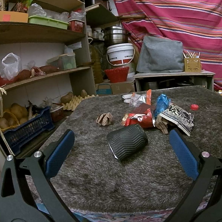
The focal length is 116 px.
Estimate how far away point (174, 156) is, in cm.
19.0
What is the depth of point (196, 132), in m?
0.239
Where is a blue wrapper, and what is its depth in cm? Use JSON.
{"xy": [162, 103], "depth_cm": 36.0}
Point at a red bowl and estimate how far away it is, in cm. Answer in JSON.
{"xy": [117, 74], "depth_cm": 100.3}
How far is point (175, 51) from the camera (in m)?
0.915
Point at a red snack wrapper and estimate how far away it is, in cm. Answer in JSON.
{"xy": [140, 118], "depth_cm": 29.4}
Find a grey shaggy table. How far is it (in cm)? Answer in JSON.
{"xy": [140, 188], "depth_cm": 14.0}
